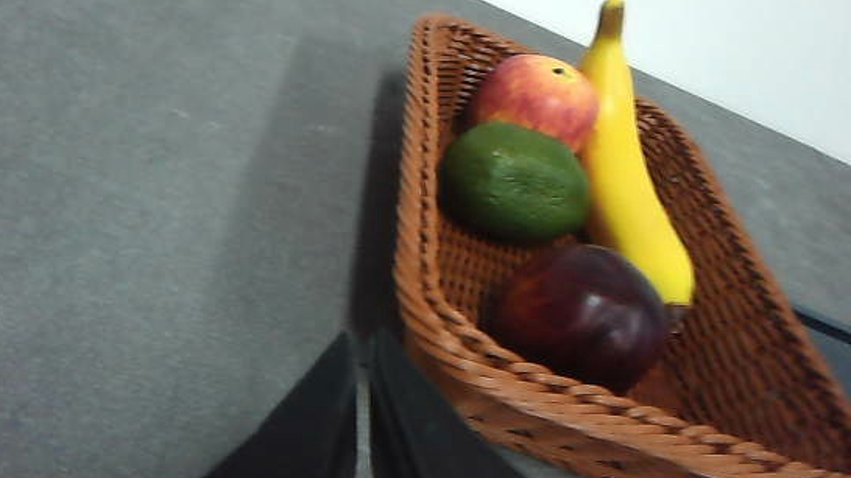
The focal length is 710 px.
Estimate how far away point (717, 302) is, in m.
0.350
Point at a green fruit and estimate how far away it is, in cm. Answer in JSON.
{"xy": [516, 181], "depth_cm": 33.5}
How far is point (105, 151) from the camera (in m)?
0.313
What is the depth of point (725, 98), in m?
0.775
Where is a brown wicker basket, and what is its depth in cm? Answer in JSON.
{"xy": [555, 407], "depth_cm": 22.0}
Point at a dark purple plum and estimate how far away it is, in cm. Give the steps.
Position in the image: (582, 313)
Endpoints: (515, 279), (661, 348)
Span in the image = sqrt((661 - 515)**2 + (348 - 279)**2) = 161 px
Actual span ~ 6.0 cm
Distance from the camera = focal length * actual span / span in the image = 710 * 6.0 / 161 = 26.5 cm
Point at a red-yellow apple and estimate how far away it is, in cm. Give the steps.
Position in the image: (535, 95)
Endpoints: (482, 83), (595, 113)
Span in the image = sqrt((595 - 482)**2 + (113 - 83)**2) = 117 px
Actual span ~ 6.4 cm
Distance from the camera = focal length * actual span / span in the image = 710 * 6.4 / 117 = 38.8 cm
